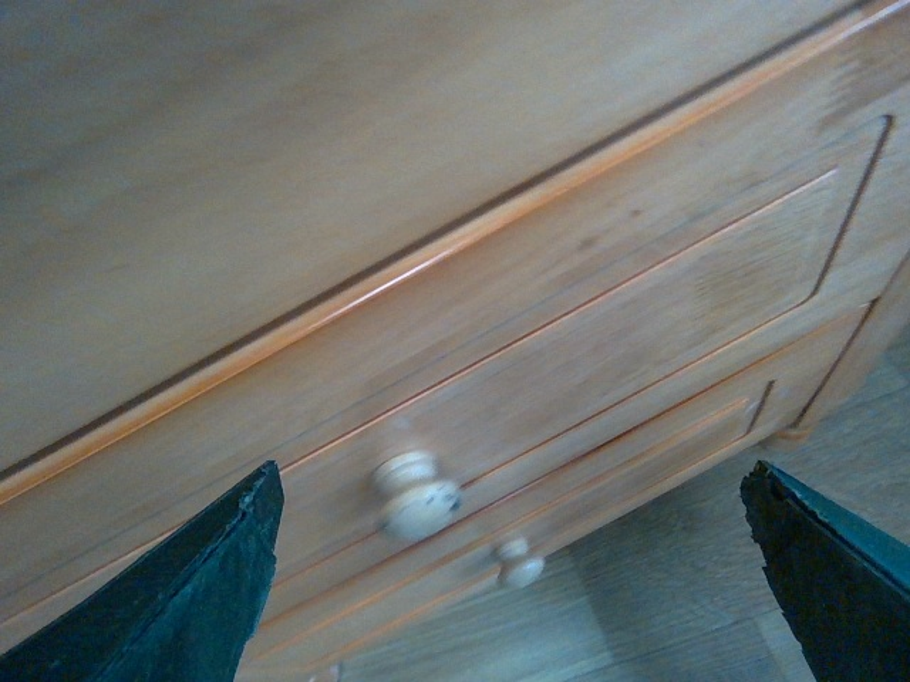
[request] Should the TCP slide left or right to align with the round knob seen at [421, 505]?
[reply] left
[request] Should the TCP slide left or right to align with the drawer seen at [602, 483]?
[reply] right
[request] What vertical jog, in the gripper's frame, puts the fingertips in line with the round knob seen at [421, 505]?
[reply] down by 4.5 cm
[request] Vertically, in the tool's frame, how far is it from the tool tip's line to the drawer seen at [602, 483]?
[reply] down by 11.6 cm
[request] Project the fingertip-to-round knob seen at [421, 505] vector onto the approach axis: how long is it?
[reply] 3.6 cm
